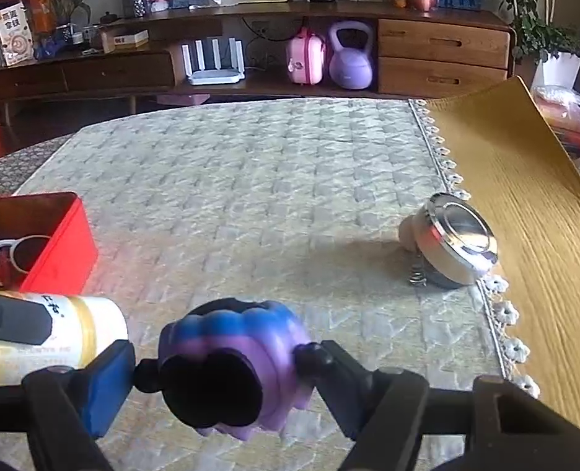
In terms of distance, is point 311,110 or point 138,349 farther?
point 311,110

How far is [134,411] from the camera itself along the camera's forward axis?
10.28 inches

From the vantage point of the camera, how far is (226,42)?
6.114 feet

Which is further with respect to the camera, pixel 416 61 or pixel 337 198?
pixel 416 61

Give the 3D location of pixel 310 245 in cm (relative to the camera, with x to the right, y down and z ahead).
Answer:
(1.7, 0.8, 40.0)

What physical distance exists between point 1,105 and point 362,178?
2.368 meters

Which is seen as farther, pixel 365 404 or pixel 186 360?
pixel 186 360

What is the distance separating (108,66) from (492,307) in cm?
194.2

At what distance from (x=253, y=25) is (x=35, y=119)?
1.252 metres

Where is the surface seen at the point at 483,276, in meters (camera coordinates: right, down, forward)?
(0.160, 0.033, 0.357)

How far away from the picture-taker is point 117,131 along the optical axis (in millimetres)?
639

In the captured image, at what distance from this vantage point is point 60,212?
377 millimetres

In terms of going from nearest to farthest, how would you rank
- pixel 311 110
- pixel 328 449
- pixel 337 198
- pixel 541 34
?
pixel 328 449, pixel 337 198, pixel 311 110, pixel 541 34

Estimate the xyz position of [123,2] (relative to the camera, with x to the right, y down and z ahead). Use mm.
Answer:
(-762, -1122, 1898)

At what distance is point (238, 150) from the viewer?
560 mm

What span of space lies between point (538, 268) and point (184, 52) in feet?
5.911

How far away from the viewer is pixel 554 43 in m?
1.400

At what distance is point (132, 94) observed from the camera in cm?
190.2

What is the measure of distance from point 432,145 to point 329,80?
1.303 metres

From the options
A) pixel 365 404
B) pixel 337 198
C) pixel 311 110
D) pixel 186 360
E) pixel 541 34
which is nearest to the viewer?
pixel 365 404

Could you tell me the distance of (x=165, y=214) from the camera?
1.468 ft

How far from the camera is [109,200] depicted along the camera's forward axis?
18.78 inches

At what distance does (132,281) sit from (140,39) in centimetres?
178.7
